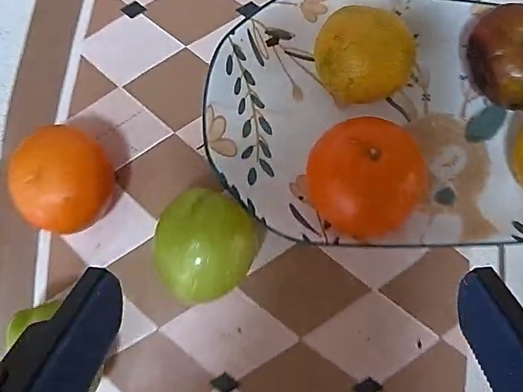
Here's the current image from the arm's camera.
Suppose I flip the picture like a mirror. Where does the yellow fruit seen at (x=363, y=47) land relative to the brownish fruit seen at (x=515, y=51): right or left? right
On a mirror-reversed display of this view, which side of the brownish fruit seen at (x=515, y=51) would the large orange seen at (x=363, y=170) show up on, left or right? right
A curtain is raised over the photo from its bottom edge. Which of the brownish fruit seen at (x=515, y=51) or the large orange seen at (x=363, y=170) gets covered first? the large orange
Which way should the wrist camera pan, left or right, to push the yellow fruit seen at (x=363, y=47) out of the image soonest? left
